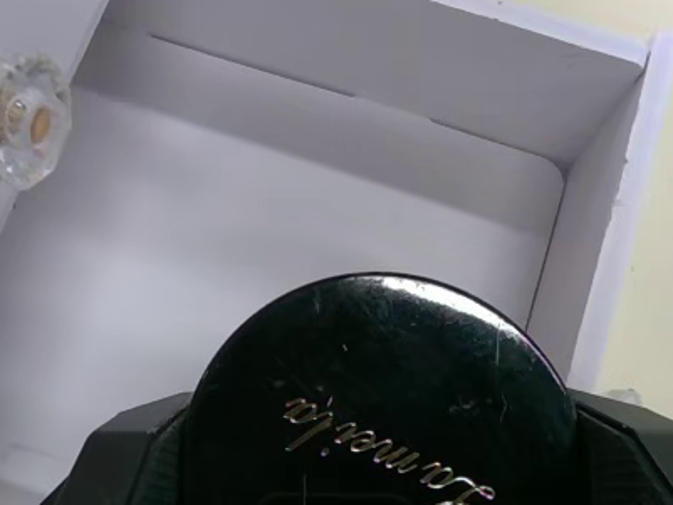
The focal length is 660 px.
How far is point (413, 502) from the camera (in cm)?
7.5
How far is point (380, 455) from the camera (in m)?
0.08
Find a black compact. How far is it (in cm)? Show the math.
Position in the image: (385, 485)
Opposite edges: (183, 478), (581, 478)
Apparent span = 581 - 183 = 398 px
Real span: about 4.7 cm
Depth = focal length * real span / apparent span = 660 * 4.7 / 398 = 7.8 cm
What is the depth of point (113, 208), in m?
0.16
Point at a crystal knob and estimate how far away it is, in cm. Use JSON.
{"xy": [7, 104], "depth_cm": 8.5}
